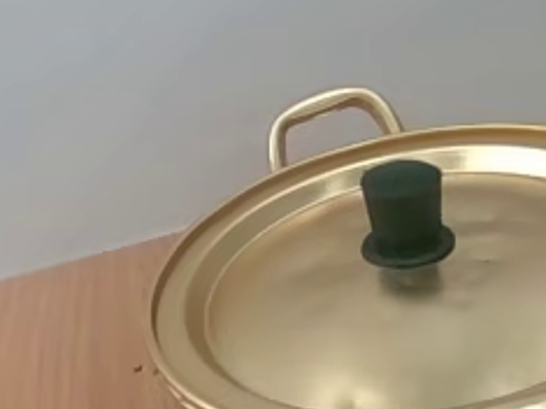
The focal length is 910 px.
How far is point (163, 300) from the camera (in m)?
0.296
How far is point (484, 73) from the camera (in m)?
0.459
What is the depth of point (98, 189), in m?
0.477
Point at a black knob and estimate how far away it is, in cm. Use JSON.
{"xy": [407, 214], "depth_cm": 25.8}
